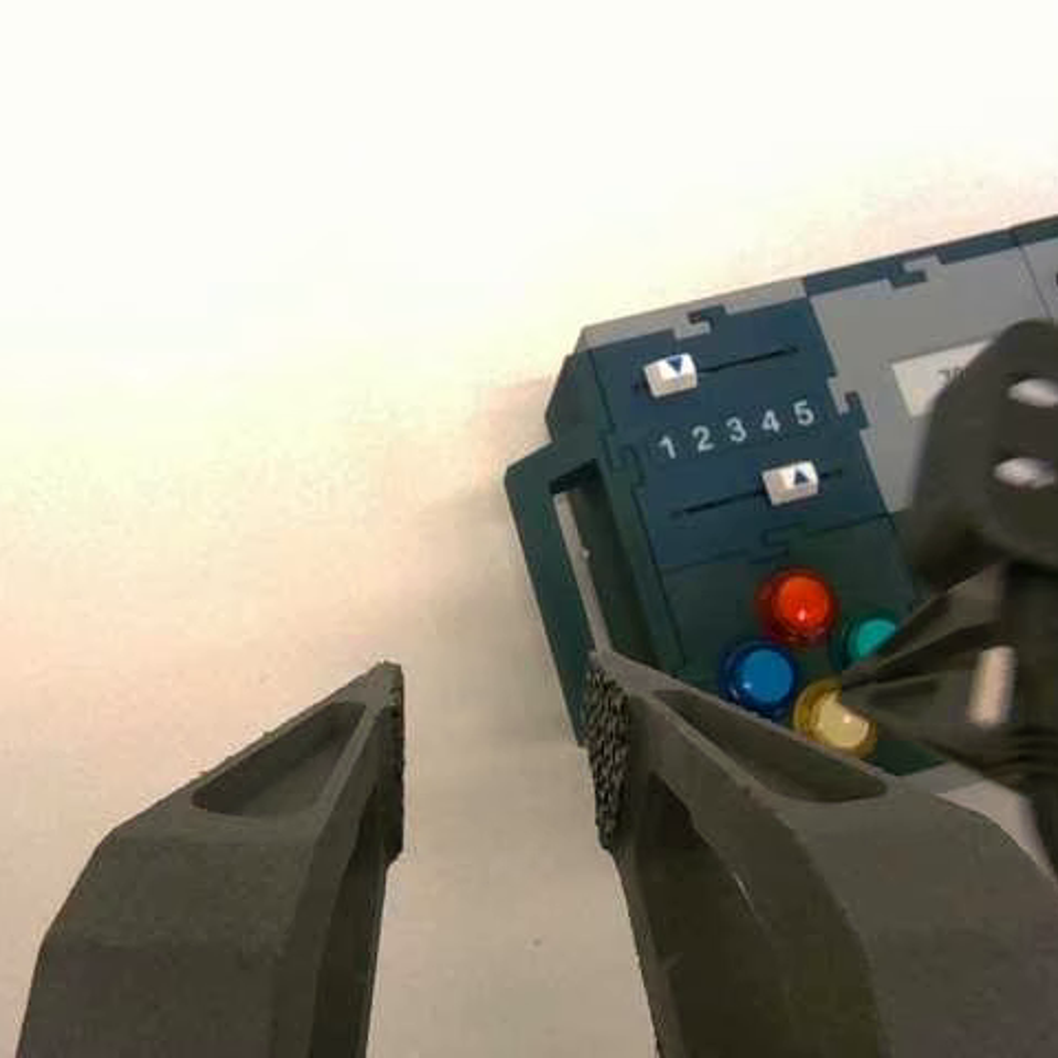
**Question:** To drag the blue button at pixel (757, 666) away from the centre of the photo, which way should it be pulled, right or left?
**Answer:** right

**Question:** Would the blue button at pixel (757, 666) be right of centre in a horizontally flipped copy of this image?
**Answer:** no

